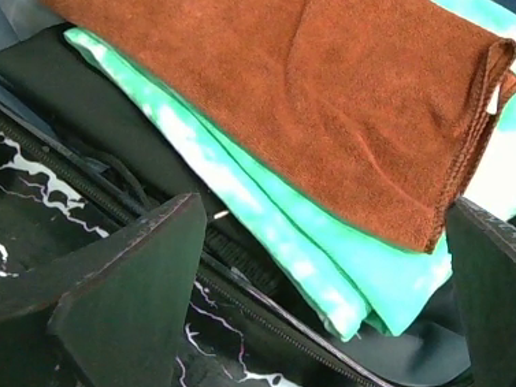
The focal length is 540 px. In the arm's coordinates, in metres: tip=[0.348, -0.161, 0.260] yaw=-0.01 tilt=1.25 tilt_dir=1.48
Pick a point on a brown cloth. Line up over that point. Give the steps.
Brown cloth: at (349, 82)
Spot straight below the gripper: (258, 279)
Gap right in the picture: about 0.051 m
Gap up in the picture: about 0.125 m
Picture right, in the arm's axes = (cos(yaw), sin(yaw)) = (cos(-0.01), sin(-0.01)) = (1.000, -0.010)
Picture up, in the arm's axes = (-sin(yaw), cos(yaw)) = (0.010, 1.000)
Move = gap right * picture right + gap up * picture up = 0.051 * (1.000, -0.010) + 0.125 * (0.010, 1.000) = (0.052, 0.124) m
Goal = tip + move = (0.348, -0.161) + (0.052, 0.124) = (0.400, -0.037) m
Distance to move = sqrt(0.052^2 + 0.124^2) = 0.134 m
Lined up to begin with (within 0.02 m)? 0.134 >= 0.02, so no
